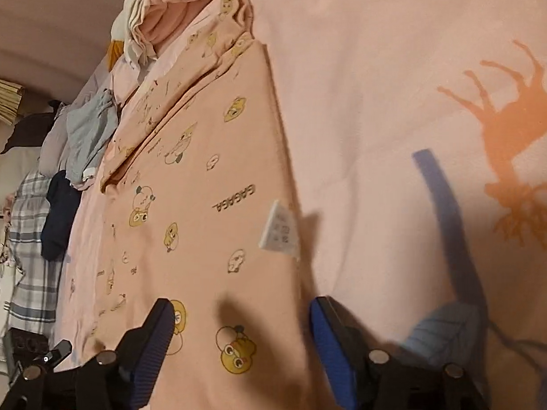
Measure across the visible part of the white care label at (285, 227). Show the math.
Physical size ≈ 2.0 cm
Opposite edges: (278, 252), (291, 211)
Size in the image = √((291 - 278)² + (252 - 211)²) = 43 px
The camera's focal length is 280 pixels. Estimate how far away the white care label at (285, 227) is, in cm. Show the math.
Distance from the camera = focal length · physical size / size in the image = 280 · 2.0 / 43 = 13.0 cm
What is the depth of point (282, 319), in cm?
11.1
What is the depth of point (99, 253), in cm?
41.4
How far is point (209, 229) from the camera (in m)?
0.171
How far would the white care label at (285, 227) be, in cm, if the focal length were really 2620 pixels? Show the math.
Distance from the camera = focal length · physical size / size in the image = 2620 · 2.0 / 43 = 121.9 cm
